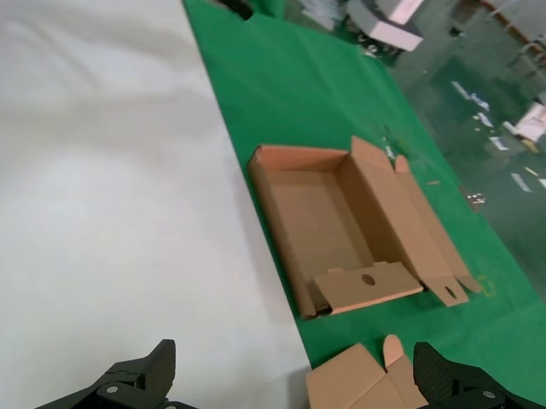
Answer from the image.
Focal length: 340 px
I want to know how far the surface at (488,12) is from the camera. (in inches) 224.4 in
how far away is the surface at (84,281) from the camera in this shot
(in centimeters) 31.8 cm
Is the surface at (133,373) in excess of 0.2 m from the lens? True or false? False
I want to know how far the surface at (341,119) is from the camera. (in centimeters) 71.3 cm
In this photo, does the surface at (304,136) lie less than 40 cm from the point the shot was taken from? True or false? False
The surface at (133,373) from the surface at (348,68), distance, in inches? 35.4 in
